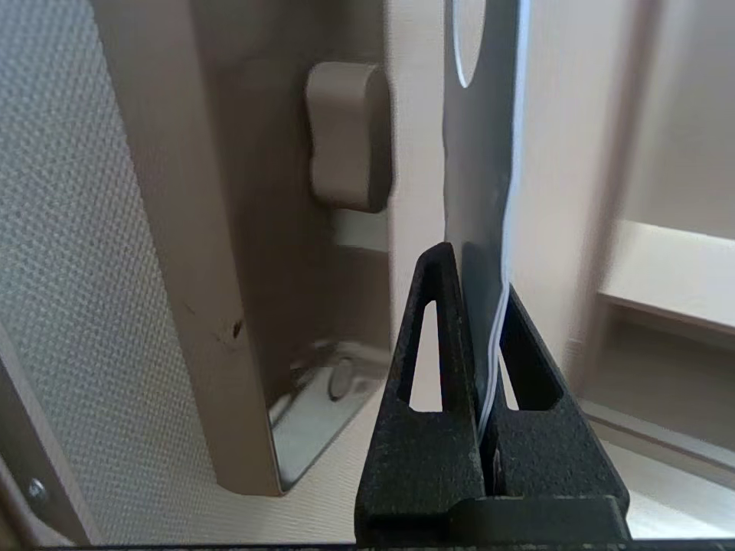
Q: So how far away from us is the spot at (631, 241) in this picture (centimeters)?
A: 128.4 centimeters
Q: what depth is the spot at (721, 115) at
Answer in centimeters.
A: 123.1 centimeters
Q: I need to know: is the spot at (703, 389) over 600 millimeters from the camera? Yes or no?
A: yes
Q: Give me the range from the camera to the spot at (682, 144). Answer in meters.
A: 1.308 meters
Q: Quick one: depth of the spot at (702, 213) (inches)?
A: 53.3 inches
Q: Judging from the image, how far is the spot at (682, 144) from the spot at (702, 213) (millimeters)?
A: 215 millimeters
